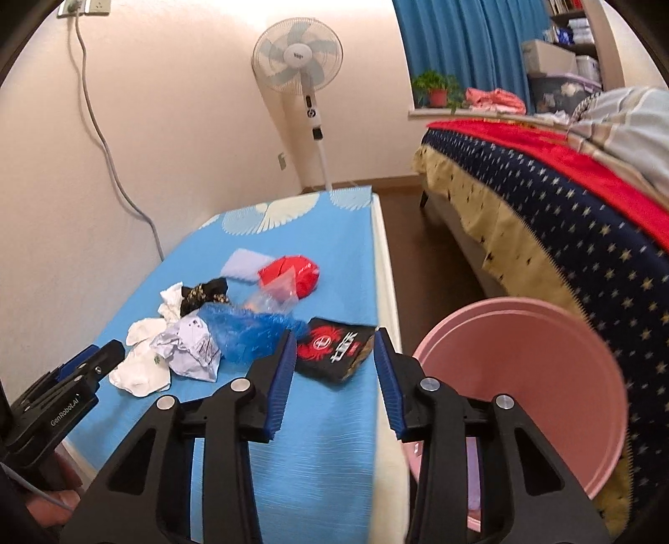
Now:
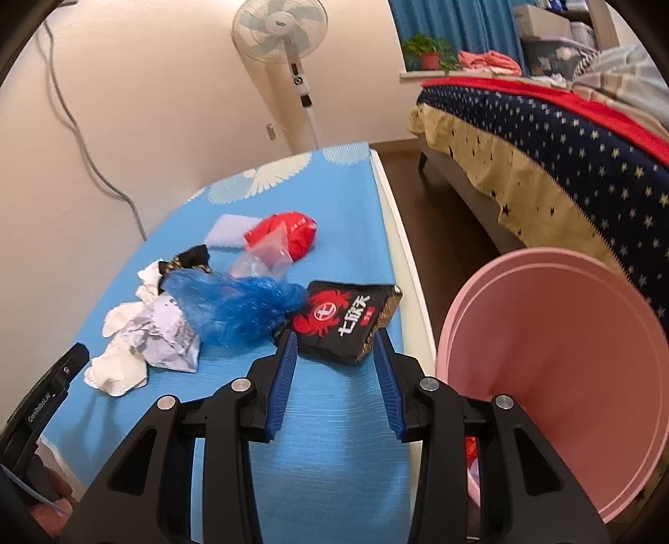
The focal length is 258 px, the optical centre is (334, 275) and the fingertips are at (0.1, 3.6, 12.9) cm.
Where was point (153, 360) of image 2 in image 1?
[178, 370]
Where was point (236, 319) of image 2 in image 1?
[253, 343]
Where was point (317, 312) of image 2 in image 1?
[315, 342]
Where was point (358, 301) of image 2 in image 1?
[348, 337]
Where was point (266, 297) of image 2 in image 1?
[279, 329]
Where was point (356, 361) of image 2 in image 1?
[342, 380]
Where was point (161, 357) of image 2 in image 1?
[186, 368]
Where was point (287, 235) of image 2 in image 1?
[295, 278]
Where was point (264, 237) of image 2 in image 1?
[276, 278]
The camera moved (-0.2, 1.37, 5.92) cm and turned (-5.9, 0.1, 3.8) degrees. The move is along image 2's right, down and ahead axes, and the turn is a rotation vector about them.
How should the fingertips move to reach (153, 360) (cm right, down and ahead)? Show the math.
In image 1: (178, 370)
Lens distortion: too large to triangulate
Estimated depth ≈ 17.5 cm
Right of the camera ≈ -15.8 cm
Down from the camera ≈ 7.5 cm
From the fingertips = (right, down, depth) - fingertips = (-15.8, 7.5, 17.5) - (0.1, 3.6, 12.9) = (-15.9, 3.9, 4.6) cm
Would the fingertips close on that exact spot? no
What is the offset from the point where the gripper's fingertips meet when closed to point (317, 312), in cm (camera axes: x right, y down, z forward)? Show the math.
In image 1: (315, 342)
Lens distortion: small
Without the rotation = (315, 342) rotated by (5.9, -0.1, -3.8) degrees = (318, 315)
Shift in y = 315 - 312 = 3 px, too small to triangulate
Estimated depth ≈ 19.0 cm
Right of the camera = (x - centre x) * depth / focal length = (317 - 334) * 19.0 / 258 = -1.3 cm
Down from the camera = (y - centre y) * depth / focal length = (312 - 275) * 19.0 / 258 = 2.7 cm
From the fingertips = (right, down, depth) - fingertips = (-1.3, 2.7, 19.0) - (0.1, 3.6, 12.9) = (-1.4, -0.9, 6.1) cm
Would the fingertips close on that exact spot? no
